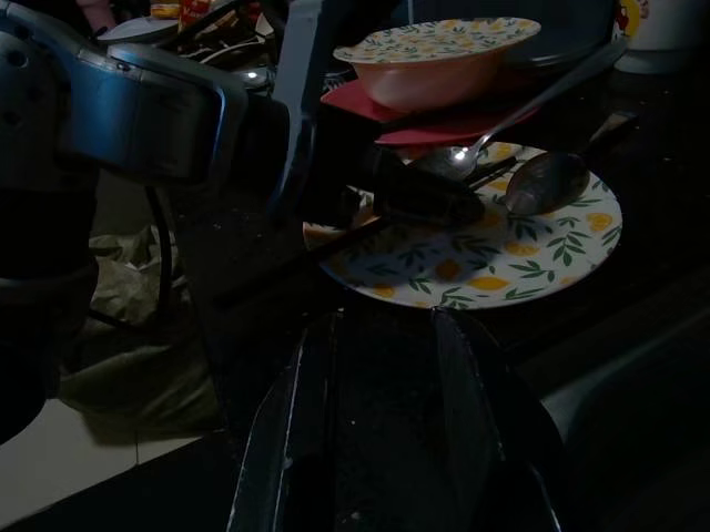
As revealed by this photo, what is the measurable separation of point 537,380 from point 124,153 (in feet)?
0.666

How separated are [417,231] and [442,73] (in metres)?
0.154

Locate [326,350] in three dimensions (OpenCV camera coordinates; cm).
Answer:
(-0.5, 1.9, 8.7)

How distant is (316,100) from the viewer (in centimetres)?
20.2

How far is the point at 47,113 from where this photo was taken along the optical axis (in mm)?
178

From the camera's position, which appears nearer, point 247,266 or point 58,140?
point 58,140

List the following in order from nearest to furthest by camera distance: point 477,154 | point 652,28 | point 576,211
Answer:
1. point 576,211
2. point 477,154
3. point 652,28

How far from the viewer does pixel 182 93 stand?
0.180 meters

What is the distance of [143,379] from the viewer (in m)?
0.948

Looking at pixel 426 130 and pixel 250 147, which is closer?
pixel 250 147

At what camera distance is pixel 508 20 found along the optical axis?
1.489 ft

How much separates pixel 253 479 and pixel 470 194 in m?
0.237

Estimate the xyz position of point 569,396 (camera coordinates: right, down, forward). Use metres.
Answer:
(0.096, 0.061, 0.192)

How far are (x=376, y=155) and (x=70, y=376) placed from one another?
3.077 ft

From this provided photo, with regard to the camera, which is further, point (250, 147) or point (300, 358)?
point (250, 147)

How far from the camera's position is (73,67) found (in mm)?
174

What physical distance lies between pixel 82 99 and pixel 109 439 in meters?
1.096

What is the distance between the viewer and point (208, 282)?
0.901 ft

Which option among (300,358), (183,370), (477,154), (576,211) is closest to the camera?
(300,358)

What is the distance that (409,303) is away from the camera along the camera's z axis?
22.9cm

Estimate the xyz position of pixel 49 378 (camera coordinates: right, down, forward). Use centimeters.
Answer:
(-15.5, 6.3, 22.8)

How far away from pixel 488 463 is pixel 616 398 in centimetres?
15.8

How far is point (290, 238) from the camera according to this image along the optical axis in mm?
301
